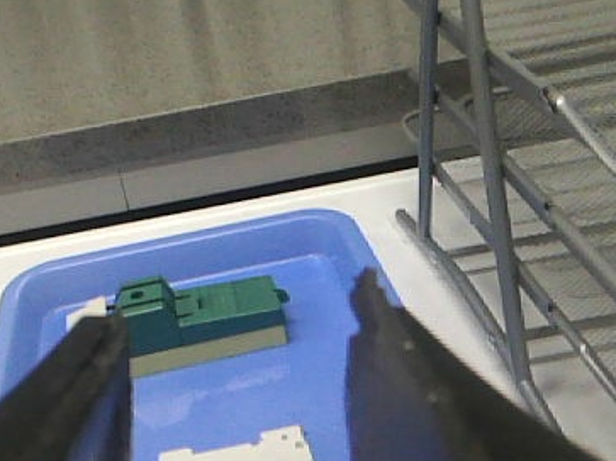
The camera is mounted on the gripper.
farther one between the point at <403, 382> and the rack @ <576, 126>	the rack @ <576, 126>
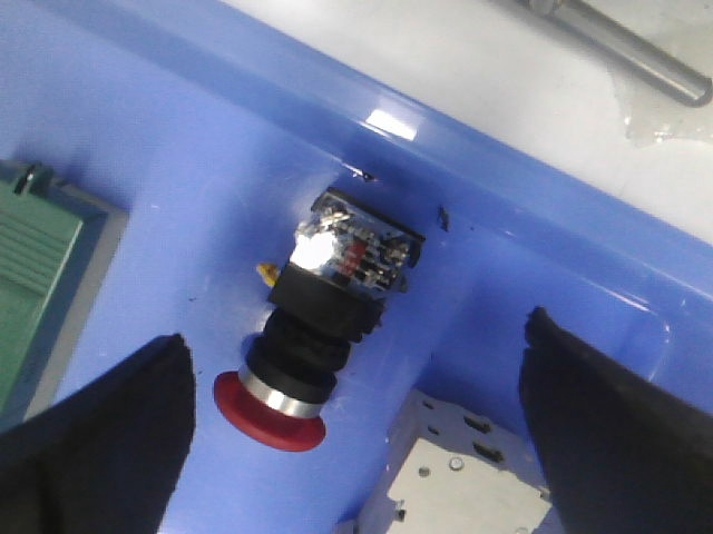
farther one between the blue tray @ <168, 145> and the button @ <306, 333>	the blue tray
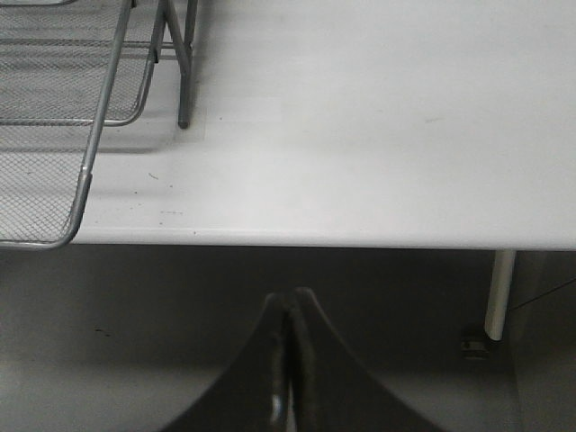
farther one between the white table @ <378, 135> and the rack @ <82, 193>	the white table
